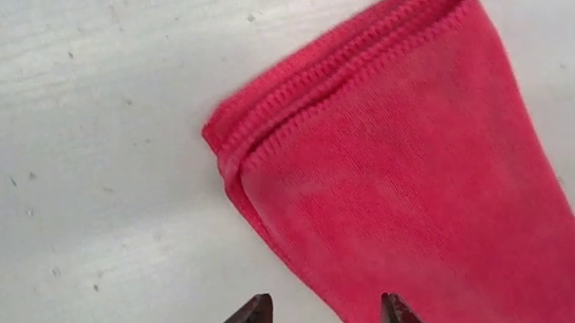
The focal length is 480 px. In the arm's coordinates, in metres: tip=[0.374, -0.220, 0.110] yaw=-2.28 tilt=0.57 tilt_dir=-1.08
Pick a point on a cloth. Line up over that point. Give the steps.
Cloth: pixel (383, 160)
Spot straight below the gripper: (293, 217)
Error right in the image ≈ 0.045 m
Error up in the image ≈ 0.026 m
Image right, in the arm's axes = (cos(yaw), sin(yaw)) = (cos(-2.28), sin(-2.28)) = (-0.651, -0.759)
Image up, in the arm's axes = (-sin(yaw), cos(yaw)) = (0.759, -0.651)
Move = error right * image right + error up * image up = 0.045 * (-0.651, -0.759) + 0.026 * (0.759, -0.651) = (-0.010, -0.051) m
New position = tip + move = (0.374, -0.220) + (-0.010, -0.051) = (0.364, -0.271) m
Distance to move = sqrt((-0.010)^2 + (-0.051)^2) = 0.052 m
Lined up to begin with (within 0.02 m)? 0.052 >= 0.02, so no
